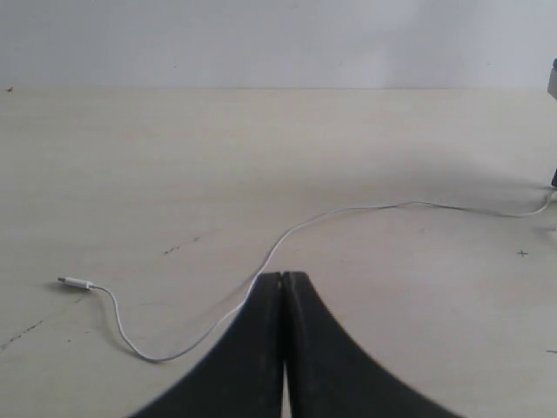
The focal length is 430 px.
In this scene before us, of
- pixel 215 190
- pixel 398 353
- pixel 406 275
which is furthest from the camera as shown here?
pixel 215 190

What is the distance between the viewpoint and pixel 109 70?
630 millimetres

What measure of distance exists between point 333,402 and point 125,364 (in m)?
0.266

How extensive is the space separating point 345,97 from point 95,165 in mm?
386

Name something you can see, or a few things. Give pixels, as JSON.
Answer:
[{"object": "cable", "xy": [392, 206]}]

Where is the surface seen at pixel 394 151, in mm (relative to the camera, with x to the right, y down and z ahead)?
(149, -49, 544)

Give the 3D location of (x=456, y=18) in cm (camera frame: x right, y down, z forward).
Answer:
(27.2, -25.9, 65.5)

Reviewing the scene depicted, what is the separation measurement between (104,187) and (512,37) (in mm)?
650

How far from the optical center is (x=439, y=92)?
71.1cm

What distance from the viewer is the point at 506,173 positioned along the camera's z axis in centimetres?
51.6

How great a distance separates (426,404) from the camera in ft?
0.199

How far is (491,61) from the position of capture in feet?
2.330

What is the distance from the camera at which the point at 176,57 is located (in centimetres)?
63.1

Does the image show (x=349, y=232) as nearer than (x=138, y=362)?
No

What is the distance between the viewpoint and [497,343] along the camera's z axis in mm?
320

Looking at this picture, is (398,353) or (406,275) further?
(406,275)

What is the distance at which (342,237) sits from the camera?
1.323ft

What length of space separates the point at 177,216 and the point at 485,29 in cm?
56.5
